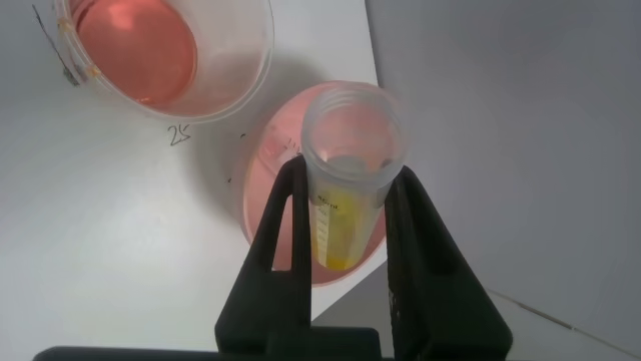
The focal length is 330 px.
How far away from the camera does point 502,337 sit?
0.066 meters

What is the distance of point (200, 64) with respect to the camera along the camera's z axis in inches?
9.03

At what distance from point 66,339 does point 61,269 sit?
0.163 feet

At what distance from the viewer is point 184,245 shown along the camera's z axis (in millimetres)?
248

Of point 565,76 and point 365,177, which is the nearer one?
point 365,177

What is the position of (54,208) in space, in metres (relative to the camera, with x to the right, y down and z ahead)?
(-0.159, 0.014, 0.194)

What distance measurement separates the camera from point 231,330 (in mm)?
69

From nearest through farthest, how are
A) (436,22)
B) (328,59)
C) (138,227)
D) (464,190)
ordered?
(138,227)
(436,22)
(328,59)
(464,190)

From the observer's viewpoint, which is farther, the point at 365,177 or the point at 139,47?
the point at 139,47

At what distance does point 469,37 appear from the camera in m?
0.251

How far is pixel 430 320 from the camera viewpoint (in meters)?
0.068

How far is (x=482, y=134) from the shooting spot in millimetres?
278

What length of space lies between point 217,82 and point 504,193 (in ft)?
0.842

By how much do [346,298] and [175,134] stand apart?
10.77 inches

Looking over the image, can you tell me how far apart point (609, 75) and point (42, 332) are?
1.265ft

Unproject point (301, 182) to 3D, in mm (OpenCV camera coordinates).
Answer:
(-6, -1, 113)

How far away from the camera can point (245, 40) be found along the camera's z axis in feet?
0.809

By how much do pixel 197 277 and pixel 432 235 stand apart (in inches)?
8.75

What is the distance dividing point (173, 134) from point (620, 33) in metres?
0.283

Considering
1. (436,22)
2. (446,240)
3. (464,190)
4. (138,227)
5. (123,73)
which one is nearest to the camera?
(446,240)

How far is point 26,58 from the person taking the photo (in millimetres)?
174

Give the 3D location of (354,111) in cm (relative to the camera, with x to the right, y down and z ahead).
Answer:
(1.2, -2.5, 11.2)

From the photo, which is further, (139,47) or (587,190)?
(587,190)
